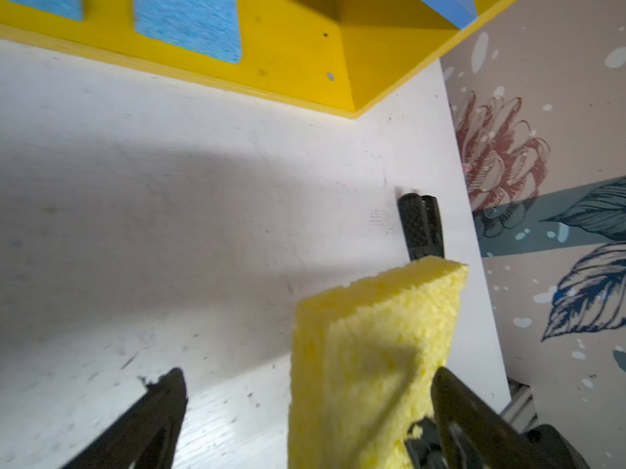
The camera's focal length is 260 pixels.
1. Need depth of the spot at (435, 401) from the camera.
A. 46 mm
B. 11 mm
C. 95 mm
D. 22 mm
C
2. Is the spot at (60, 31) in excess of 80 mm from the lens?
A. Yes
B. No
A
3. How far into the scene is the spot at (460, 265), counting from the camera?
A. 261 mm
B. 563 mm
C. 121 mm
C
4. Please give distance of the spot at (298, 111) from the spot at (452, 38).
A. 32 mm
B. 145 mm
C. 311 mm
D. 68 mm
B
5. What's the depth of the spot at (99, 172) in this frame?
A. 256 mm
B. 168 mm
B
6. Between the spot at (99, 172) and the spot at (60, 31), how far is it?
A. 20 mm
B. 51 mm
C. 32 mm
D. 82 mm
D
7. Please report the distance between the lens and the spot at (476, 294).
A. 221 mm
B. 427 mm
B
